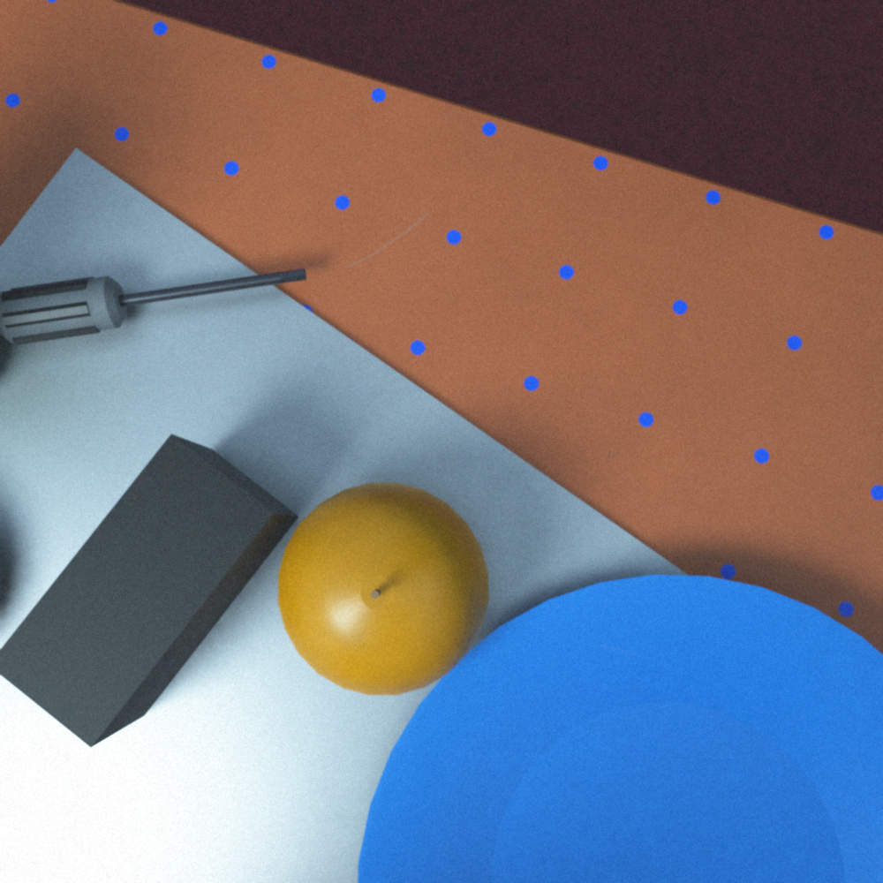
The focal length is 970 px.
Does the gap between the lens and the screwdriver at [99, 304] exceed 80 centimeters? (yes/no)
no
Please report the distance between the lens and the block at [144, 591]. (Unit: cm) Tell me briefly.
Roughly 33.6 centimeters from the viewpoint.
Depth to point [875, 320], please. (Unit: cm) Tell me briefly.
Depth: 40.7 centimeters.
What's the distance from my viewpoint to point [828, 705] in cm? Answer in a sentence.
It's 37.7 centimeters away.
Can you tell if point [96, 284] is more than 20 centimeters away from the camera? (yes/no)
yes
